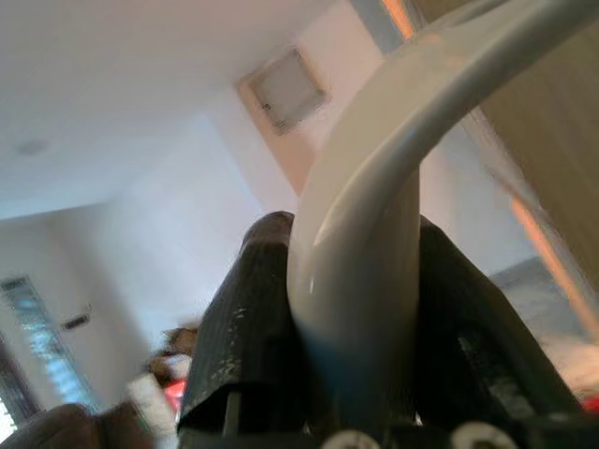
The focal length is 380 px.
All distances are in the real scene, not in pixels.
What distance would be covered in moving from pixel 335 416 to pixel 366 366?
11 millimetres

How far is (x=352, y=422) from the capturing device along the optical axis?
0.062 metres

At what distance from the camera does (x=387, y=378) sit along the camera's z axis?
2.38 inches

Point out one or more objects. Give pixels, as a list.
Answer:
- dustpan handle (374, 224)

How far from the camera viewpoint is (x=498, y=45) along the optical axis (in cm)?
6.6

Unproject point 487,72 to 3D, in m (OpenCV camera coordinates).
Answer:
(0.034, -0.026, 0.068)

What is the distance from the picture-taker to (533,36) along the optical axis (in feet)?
0.211

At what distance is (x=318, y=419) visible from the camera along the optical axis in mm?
63

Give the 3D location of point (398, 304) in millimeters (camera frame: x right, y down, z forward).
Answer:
(15, 13, 58)

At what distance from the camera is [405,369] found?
0.061 meters

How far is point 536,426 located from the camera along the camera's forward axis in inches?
2.61

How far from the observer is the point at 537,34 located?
64 mm
